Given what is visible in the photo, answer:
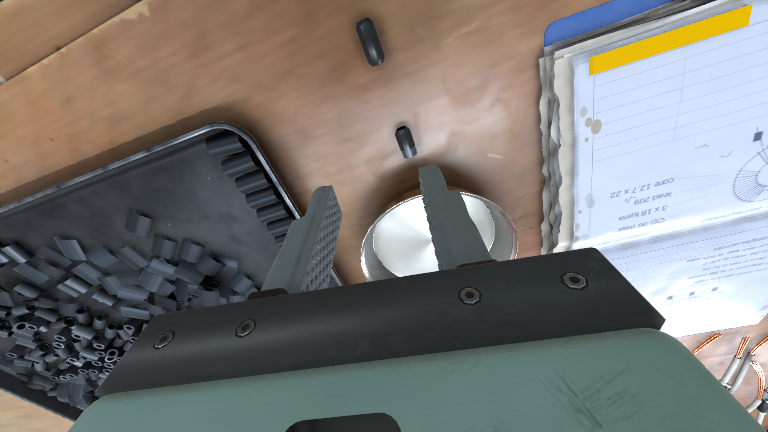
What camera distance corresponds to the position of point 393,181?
27.0 cm

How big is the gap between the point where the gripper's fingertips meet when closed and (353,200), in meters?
0.132

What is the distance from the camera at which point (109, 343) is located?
1.291 feet

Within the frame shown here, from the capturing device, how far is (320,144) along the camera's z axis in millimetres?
249

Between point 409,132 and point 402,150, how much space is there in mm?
16

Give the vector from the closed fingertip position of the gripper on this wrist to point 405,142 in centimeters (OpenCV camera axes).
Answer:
(2.1, -4.9, 8.3)

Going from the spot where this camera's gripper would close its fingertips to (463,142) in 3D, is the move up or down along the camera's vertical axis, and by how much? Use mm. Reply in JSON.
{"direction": "up", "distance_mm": 52}

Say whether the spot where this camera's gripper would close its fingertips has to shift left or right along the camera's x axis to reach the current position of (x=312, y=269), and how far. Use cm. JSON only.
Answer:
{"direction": "left", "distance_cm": 2.3}

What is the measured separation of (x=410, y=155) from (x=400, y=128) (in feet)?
0.080

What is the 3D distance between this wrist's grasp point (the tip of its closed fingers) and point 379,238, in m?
0.146

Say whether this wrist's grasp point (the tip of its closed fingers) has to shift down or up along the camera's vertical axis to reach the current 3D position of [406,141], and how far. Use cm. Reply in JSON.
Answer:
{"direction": "up", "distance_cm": 4.9}

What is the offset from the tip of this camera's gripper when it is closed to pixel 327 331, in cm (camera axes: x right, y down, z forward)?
(-0.9, 3.7, -9.4)

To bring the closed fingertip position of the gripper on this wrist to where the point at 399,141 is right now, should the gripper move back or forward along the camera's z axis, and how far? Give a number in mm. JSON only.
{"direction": "forward", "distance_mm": 84}

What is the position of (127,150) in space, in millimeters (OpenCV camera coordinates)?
(-230, -59, 251)

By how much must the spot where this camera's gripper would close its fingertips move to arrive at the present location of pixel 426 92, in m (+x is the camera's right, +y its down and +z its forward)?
(0.037, -0.087, 0.074)

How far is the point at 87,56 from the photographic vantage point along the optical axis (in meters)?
0.210

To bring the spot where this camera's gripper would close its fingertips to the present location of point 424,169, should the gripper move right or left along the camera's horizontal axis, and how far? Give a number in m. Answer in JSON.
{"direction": "right", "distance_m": 0.023}

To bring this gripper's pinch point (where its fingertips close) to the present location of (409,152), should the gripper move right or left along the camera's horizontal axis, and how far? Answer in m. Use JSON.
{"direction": "right", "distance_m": 0.025}

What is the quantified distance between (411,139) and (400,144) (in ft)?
0.033

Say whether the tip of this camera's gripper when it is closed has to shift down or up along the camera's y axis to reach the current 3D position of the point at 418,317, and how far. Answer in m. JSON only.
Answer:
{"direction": "down", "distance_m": 0.034}
